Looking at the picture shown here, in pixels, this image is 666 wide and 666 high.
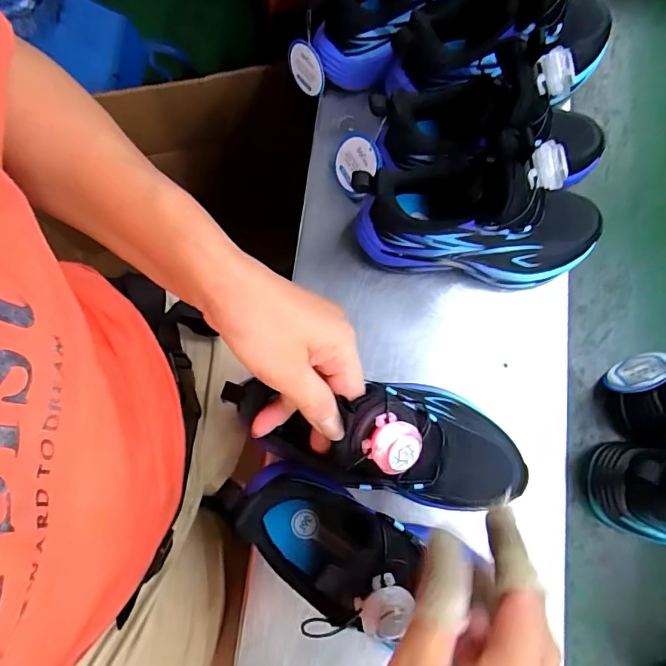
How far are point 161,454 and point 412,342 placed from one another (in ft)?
0.702

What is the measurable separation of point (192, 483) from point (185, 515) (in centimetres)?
2.6

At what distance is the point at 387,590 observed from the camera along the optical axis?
0.825 ft

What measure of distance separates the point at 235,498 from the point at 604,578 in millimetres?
307

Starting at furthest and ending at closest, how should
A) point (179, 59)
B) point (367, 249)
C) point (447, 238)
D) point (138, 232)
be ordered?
point (179, 59) > point (367, 249) > point (447, 238) > point (138, 232)

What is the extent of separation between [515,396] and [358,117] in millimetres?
294

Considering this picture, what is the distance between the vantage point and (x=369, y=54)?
0.414 m

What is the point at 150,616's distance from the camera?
364mm

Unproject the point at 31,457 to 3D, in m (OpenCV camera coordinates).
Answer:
(-0.120, 0.049, 0.186)

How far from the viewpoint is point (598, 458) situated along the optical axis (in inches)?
14.91

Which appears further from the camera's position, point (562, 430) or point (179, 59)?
point (179, 59)

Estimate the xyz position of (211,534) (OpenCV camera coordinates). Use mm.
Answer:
(-115, 190, 441)

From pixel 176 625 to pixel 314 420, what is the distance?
0.239 meters

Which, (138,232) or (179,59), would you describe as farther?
(179,59)

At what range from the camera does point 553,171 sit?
0.304m

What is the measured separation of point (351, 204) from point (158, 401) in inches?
9.32

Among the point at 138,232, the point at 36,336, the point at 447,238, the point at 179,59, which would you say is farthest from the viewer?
the point at 179,59

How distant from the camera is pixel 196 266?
232mm

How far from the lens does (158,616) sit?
36.6 cm

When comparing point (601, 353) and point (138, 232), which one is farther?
point (601, 353)

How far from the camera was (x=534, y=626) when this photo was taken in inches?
8.00

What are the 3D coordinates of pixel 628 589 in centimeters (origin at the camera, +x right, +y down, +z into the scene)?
(23.7, 20.6, 37.4)

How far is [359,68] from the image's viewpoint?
0.426 m
